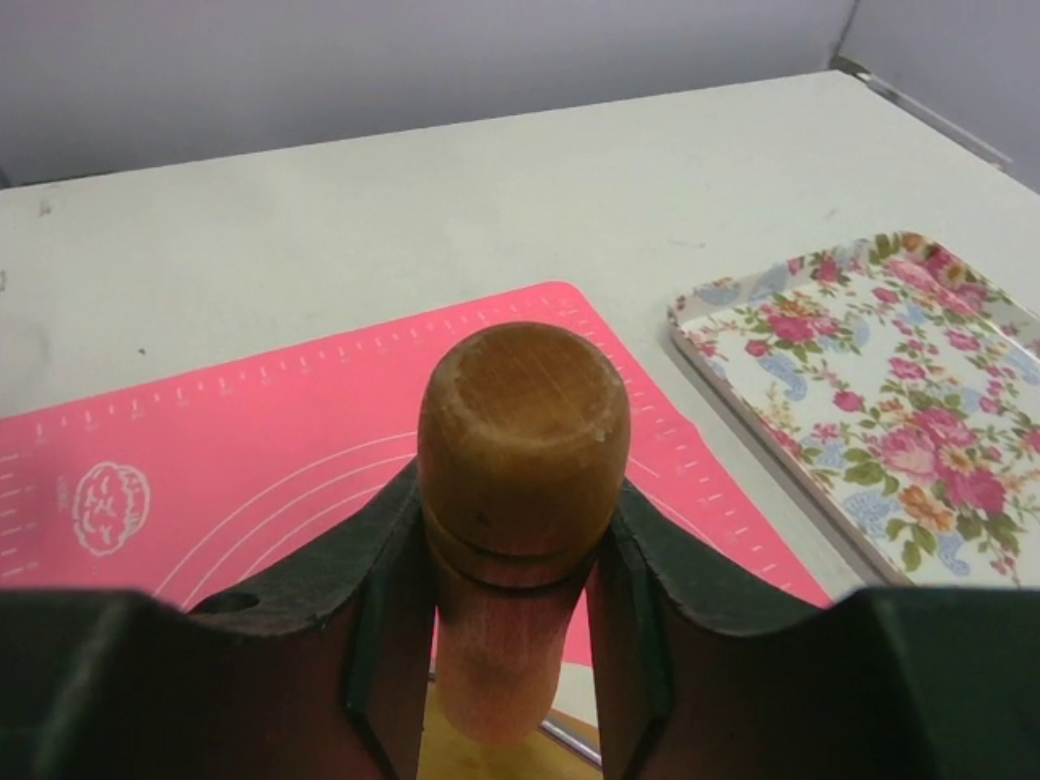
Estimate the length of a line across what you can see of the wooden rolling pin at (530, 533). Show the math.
Real span ≈ 2.5 cm
Edge pixels: (426, 533), (602, 533)
Span in pixels = 602 - 426 = 176 px
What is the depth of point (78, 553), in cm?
27.2
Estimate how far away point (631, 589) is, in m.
0.09
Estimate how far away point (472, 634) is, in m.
0.12
